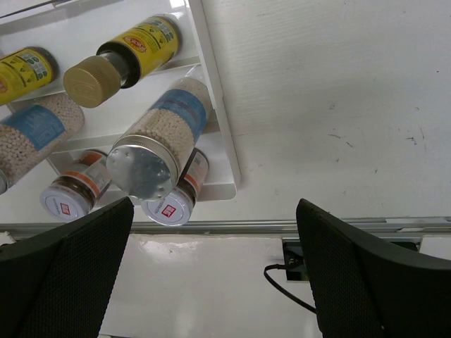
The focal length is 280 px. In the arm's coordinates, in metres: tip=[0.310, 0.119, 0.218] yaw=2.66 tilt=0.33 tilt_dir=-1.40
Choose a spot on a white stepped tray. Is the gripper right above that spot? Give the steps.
White stepped tray: at (71, 28)
Where the gripper would land: (258, 82)
Error right in the image ≈ -0.215 m
Error up in the image ≈ 0.051 m
Image right, in the arm's axes = (cos(yaw), sin(yaw)) = (cos(2.66), sin(2.66)) = (-0.886, 0.463)
Image up, in the arm's axes = (-sin(yaw), cos(yaw)) = (-0.463, -0.886)
Move = error right × image right + error up × image up = -0.215 × (-0.886, 0.463) + 0.051 × (-0.463, -0.886) = (0.167, -0.145) m
Target = tip + move = (0.310, 0.119) + (0.167, -0.145) = (0.477, -0.026) m
Length of the move = √(0.167² + (-0.145)²) = 0.221 m
Lined up (within 0.02 m)? 0.221 ≥ 0.02, so no
